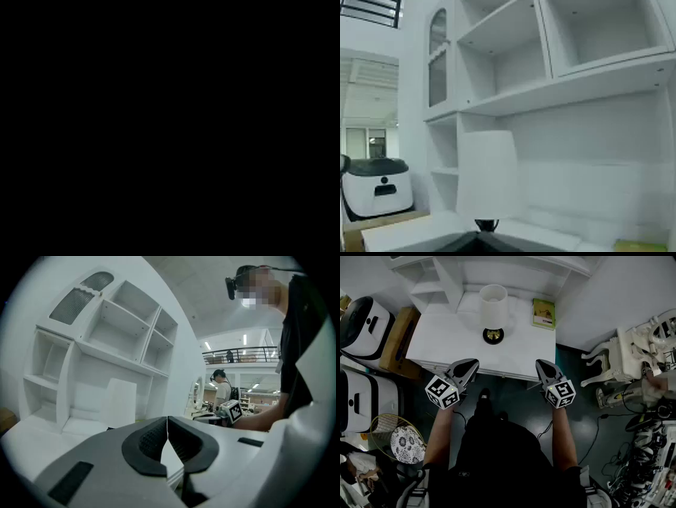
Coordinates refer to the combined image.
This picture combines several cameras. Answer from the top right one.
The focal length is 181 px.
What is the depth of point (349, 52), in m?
1.623
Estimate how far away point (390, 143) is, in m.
3.375
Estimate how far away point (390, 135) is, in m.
3.396
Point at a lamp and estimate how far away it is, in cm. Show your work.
Position in the image: (487, 177)
Opposite edges: (488, 130), (488, 218)
Span in the image = 218 - 130 = 88 px
Real span ≈ 17.2 cm
Depth = focal length × real span / span in the image = 181 × 17.2 / 88 = 35.4 cm
